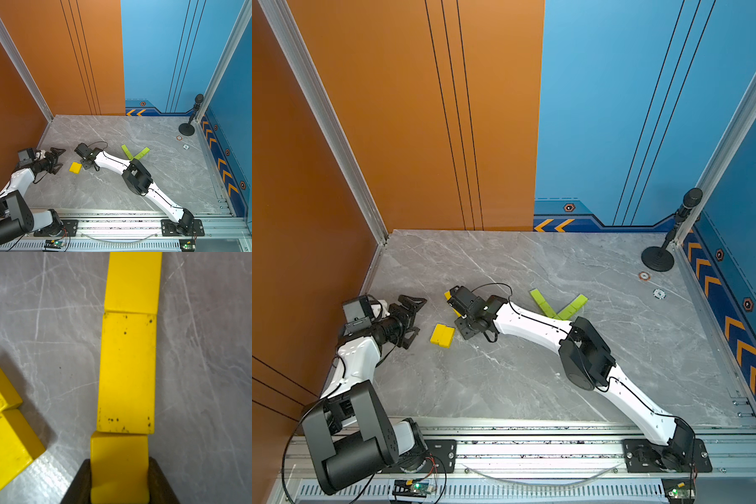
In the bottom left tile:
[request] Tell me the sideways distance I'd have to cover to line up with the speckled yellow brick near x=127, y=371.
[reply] Right 0.3 centimetres.
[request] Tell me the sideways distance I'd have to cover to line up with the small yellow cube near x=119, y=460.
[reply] Left 0.1 centimetres.
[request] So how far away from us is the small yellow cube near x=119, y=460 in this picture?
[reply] Roughly 8.7 centimetres.
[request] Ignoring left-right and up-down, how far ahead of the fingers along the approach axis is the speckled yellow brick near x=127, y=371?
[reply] Roughly 2.0 centimetres.
